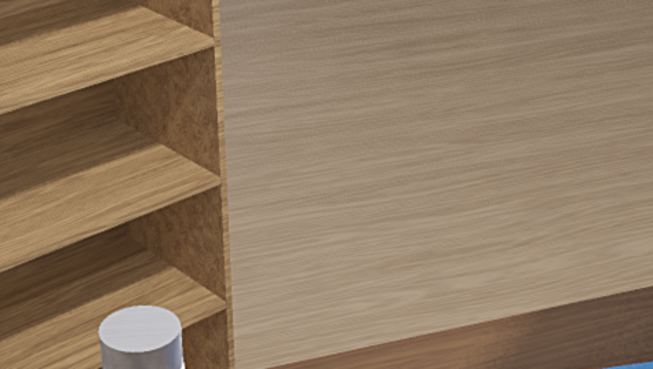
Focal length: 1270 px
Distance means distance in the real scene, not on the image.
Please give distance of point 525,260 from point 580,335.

1.90 meters

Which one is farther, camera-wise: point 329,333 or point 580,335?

point 329,333

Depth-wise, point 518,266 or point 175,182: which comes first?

point 175,182

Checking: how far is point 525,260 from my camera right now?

2.89 meters

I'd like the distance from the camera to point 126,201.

1.78 meters

